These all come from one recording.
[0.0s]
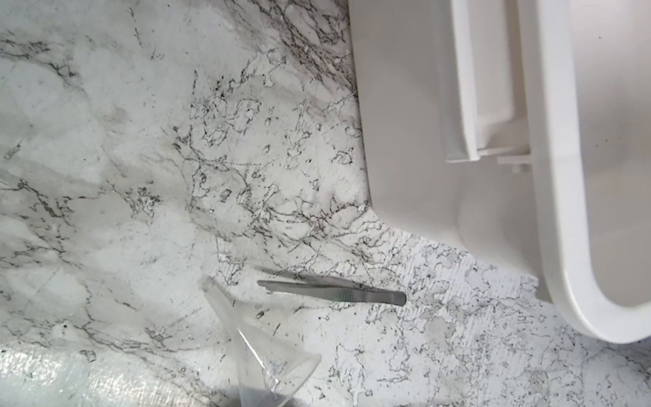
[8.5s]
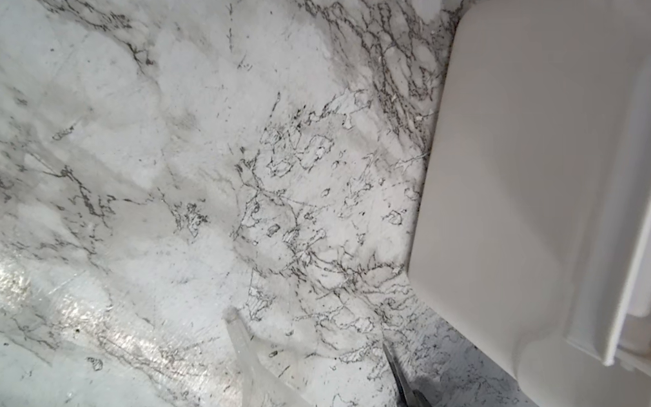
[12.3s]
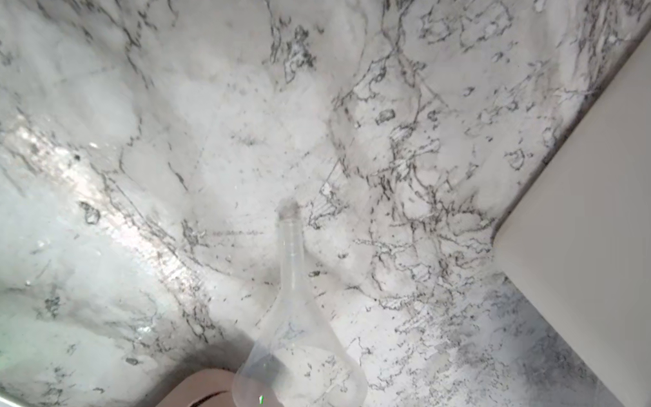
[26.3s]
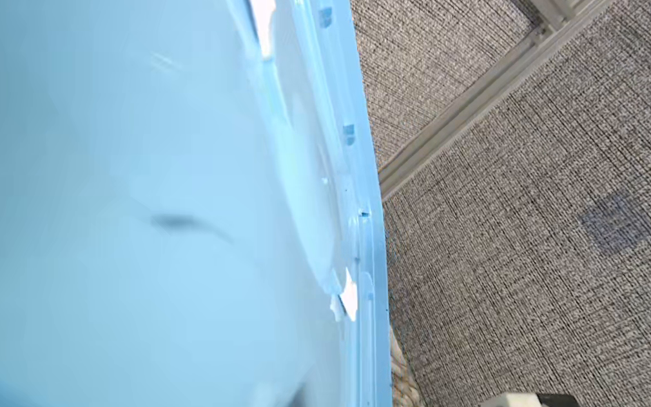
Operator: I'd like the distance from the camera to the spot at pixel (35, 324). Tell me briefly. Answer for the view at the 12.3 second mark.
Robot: Roughly 16.3 centimeters.
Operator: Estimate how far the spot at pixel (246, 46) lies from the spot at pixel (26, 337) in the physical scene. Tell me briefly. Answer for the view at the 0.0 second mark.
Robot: About 21.5 centimeters, straight-line.
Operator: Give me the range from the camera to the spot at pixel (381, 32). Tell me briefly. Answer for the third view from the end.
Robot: Depth: 26.9 centimeters.
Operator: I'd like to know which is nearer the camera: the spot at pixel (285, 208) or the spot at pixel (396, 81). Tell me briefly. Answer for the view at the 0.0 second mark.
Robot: The spot at pixel (396, 81), I think.
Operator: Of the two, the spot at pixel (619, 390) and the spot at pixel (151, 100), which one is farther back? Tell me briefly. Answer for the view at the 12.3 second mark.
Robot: Looks like the spot at pixel (619, 390).
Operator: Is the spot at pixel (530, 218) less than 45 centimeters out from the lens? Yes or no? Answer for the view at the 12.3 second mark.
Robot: yes
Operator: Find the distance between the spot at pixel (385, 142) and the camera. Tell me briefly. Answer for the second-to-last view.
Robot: Roughly 19.4 centimeters.
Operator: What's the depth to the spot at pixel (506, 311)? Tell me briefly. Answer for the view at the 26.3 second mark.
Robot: That's 72.2 centimeters.
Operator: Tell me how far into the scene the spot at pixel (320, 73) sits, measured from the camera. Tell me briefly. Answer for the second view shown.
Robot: Somewhere near 25.6 centimeters.
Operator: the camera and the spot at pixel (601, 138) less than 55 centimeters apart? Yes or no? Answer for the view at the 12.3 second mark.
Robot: yes
